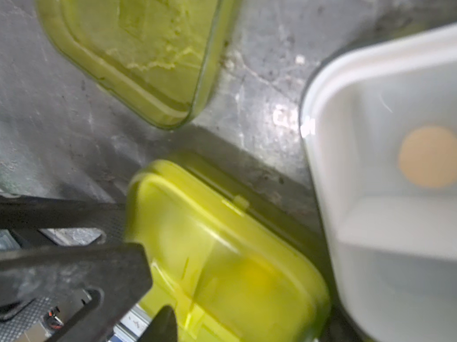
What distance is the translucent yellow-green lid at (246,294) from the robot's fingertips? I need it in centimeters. About 1.5 centimeters.
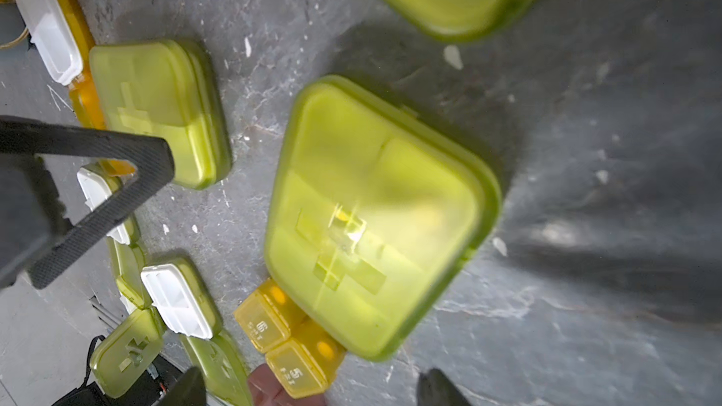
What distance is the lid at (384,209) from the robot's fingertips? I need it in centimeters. About 5.0 centimeters.
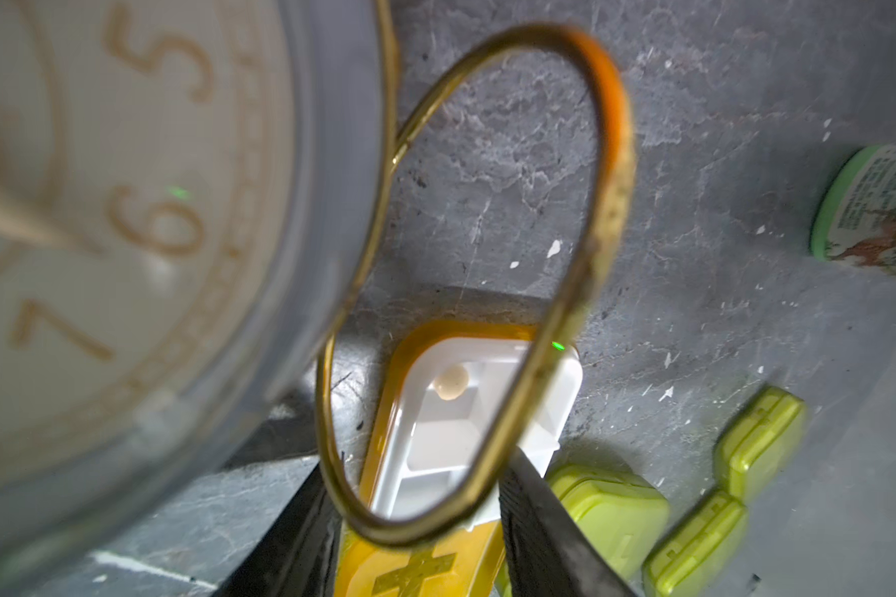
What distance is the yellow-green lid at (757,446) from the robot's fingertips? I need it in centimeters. About 26.8 centimeters.
